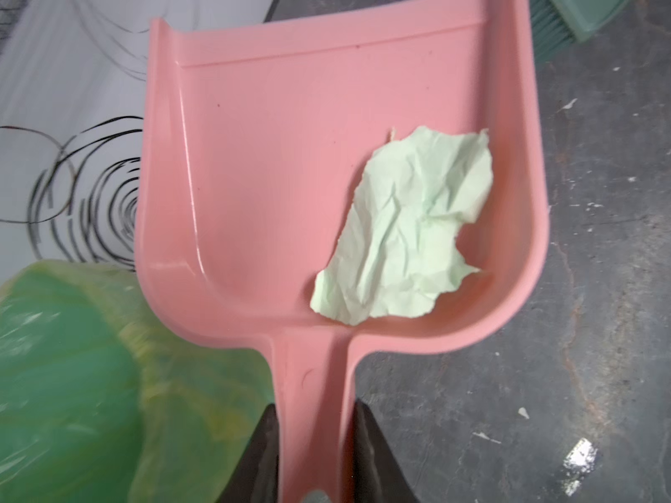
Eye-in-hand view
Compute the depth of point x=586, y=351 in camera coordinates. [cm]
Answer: Depth: 29.8 cm.
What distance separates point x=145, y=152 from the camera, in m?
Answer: About 0.108 m.
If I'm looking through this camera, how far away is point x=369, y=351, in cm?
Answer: I'd estimate 8.3 cm.
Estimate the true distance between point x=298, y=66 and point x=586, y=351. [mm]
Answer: It's about 362 mm.
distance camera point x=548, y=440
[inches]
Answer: That's 11.5 in.
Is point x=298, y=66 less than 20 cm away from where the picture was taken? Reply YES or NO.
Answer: YES
